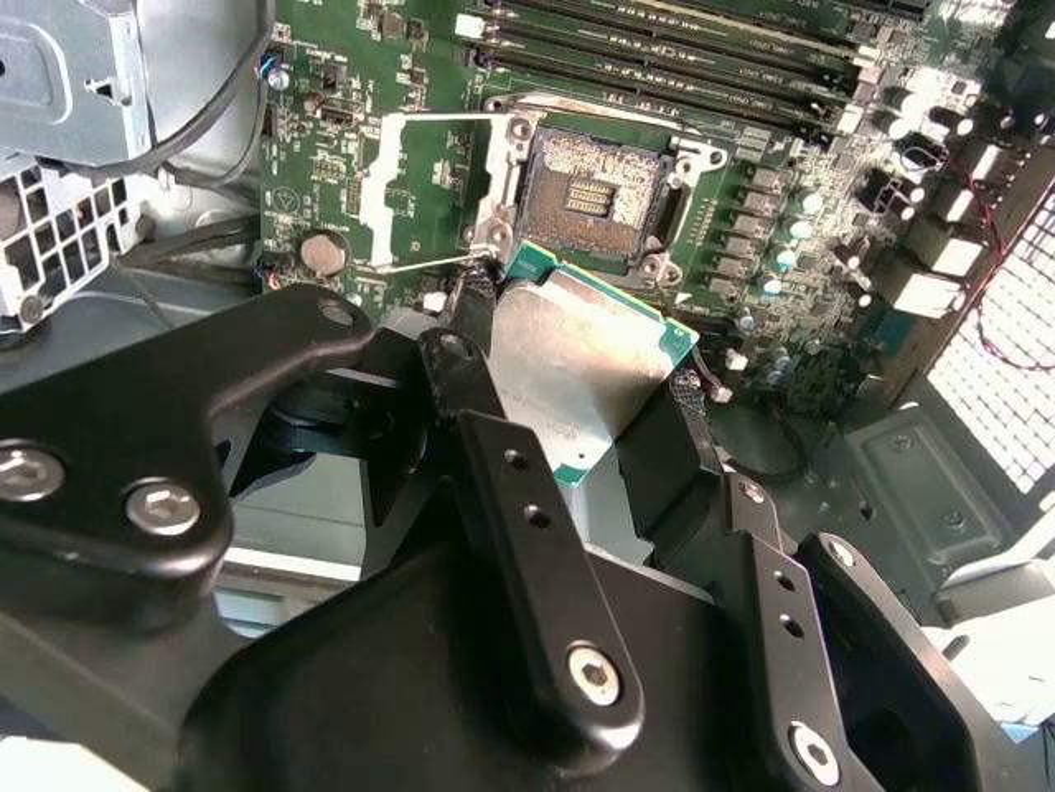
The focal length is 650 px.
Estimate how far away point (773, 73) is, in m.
0.252
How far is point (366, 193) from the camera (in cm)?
28.8
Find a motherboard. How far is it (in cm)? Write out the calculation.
Pixel: (749, 164)
Endpoints: (262, 207), (976, 207)
Apparent span = 976 - 262 = 714 px
Actual span ~ 30.6 cm
Distance from the camera = focal length * actual span / apparent span = 650 * 30.6 / 714 = 27.9 cm
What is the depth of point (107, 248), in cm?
29.0
